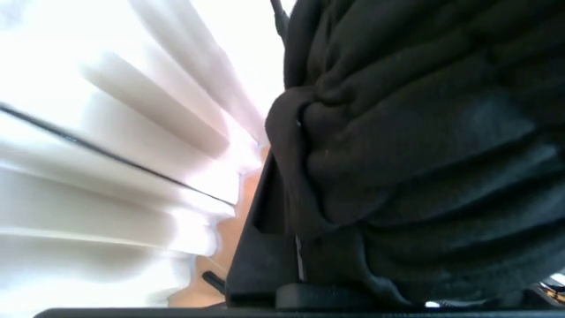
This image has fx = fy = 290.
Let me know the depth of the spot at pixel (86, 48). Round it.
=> 57 centimeters.
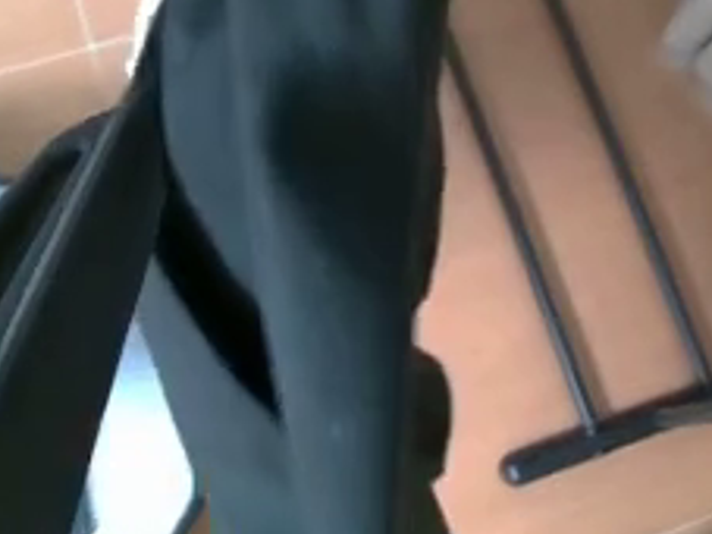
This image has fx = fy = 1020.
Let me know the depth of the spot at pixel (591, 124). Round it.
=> 138 centimeters.
